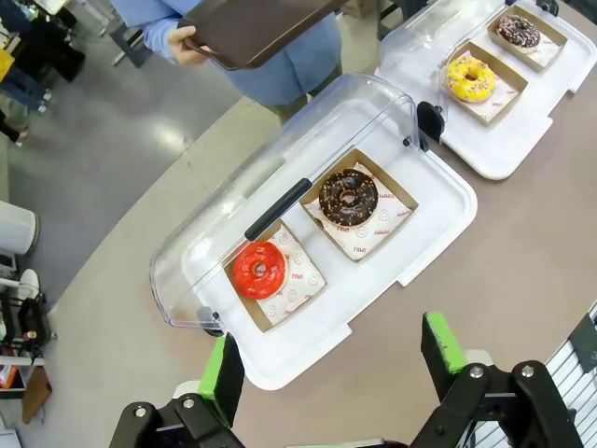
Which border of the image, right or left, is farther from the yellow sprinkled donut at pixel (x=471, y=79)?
Left
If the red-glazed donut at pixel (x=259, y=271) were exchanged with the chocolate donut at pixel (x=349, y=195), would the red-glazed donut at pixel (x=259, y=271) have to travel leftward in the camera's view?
No
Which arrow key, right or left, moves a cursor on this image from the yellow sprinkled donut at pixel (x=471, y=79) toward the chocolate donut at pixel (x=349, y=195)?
Left
